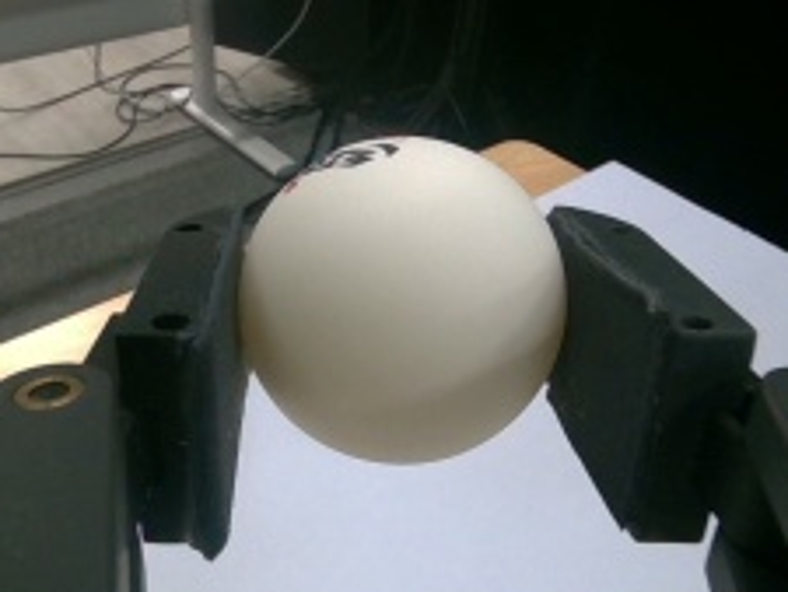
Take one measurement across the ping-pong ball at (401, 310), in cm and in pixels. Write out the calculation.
Physical size: about 4.5 cm
Edge pixels: (401, 138), (401, 460)
Apparent size = 460 - 138 = 322 px
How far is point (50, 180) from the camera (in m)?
1.858
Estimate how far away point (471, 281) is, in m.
0.096
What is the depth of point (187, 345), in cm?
7.9
